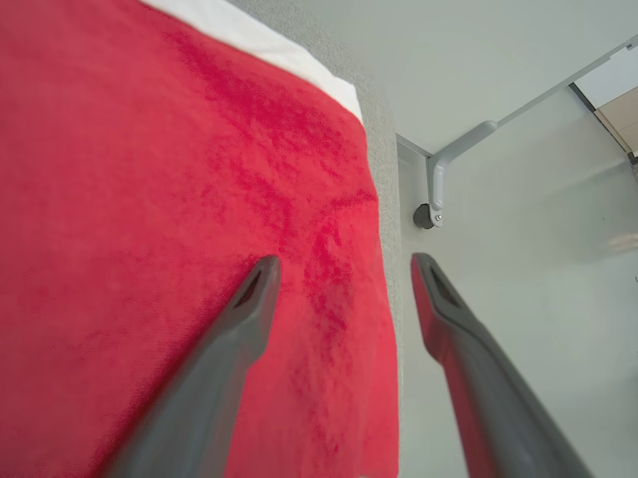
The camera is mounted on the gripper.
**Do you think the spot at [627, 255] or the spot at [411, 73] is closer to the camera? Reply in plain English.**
In this photo, of the spot at [627, 255] and the spot at [411, 73], the one closer to the camera is the spot at [411, 73].

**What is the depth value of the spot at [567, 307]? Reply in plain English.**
The depth at the spot at [567, 307] is 1.29 m.

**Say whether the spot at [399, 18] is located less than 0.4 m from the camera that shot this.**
no

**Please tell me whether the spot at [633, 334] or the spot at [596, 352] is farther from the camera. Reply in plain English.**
Seen from the camera, of the spot at [633, 334] and the spot at [596, 352] the further one is the spot at [633, 334].

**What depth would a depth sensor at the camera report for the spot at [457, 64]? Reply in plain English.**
In this image, the depth of the spot at [457, 64] is roughly 0.60 m.

